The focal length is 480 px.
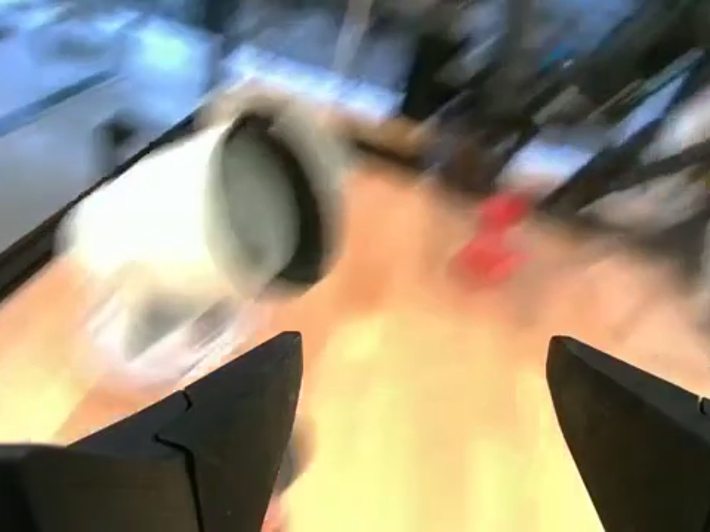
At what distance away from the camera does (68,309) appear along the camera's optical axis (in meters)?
0.389

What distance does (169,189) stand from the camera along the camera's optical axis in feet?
0.867

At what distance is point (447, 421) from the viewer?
0.393 meters

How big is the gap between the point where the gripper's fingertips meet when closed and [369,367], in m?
0.319

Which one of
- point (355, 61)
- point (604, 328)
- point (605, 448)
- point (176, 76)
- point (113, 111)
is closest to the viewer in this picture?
point (605, 448)

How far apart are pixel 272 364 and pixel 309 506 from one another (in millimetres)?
268

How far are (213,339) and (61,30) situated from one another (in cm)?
341.0

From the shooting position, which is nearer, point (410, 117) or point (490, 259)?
point (490, 259)

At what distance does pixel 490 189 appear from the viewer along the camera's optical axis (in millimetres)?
681

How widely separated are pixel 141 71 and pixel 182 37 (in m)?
0.474

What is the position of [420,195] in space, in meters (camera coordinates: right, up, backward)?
(0.095, 0.101, -0.687)

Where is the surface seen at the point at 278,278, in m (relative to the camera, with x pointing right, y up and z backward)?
(-0.052, -0.009, -0.332)

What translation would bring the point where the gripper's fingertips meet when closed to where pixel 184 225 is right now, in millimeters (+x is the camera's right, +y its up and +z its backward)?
(-106, 42, -150)

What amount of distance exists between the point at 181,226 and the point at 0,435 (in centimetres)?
18.4

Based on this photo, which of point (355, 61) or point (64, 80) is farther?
point (64, 80)

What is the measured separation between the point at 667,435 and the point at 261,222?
0.327 metres

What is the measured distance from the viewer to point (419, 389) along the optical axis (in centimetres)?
41.4

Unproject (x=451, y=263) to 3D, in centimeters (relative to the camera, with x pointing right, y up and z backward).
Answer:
(11.8, 0.3, -57.5)

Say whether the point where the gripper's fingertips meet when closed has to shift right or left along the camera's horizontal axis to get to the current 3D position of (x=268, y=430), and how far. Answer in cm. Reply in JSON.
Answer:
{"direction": "left", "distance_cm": 3.1}

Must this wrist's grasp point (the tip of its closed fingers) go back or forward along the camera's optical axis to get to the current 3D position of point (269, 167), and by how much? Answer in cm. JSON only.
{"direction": "forward", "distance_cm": 22.8}

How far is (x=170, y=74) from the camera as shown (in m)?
2.932

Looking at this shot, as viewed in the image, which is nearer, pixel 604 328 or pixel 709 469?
pixel 709 469

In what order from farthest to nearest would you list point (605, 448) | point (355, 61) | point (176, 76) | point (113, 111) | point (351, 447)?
1. point (176, 76)
2. point (113, 111)
3. point (355, 61)
4. point (351, 447)
5. point (605, 448)

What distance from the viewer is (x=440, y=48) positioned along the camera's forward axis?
1.000 meters

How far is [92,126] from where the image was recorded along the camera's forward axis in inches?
88.53

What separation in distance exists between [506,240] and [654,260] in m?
0.261

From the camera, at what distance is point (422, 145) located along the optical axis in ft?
2.608
